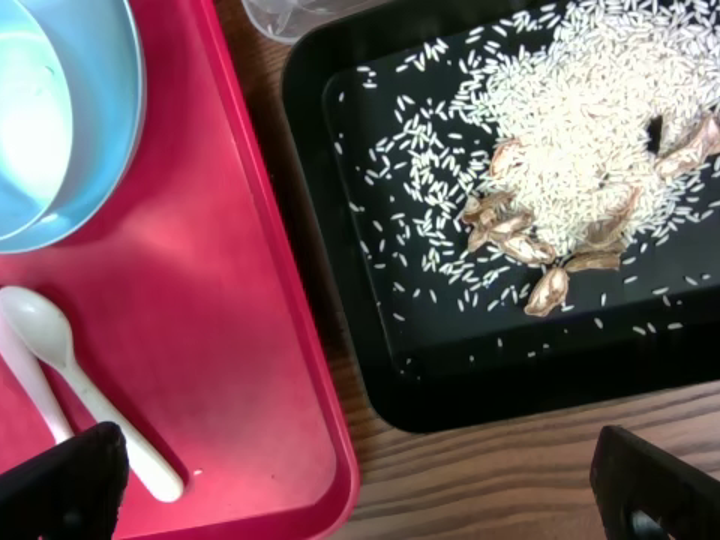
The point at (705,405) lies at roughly 0.248 meters from the camera.
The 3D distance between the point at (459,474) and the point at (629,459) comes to 0.209 meters.
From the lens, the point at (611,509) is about 0.088 meters away.
